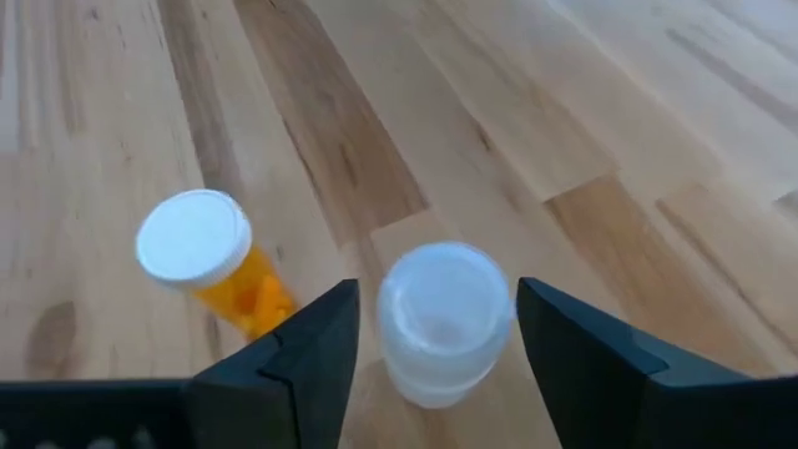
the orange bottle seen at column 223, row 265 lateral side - left
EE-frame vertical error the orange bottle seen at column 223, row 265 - 1.2 centimeters up
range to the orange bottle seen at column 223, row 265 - 9.9 centimeters
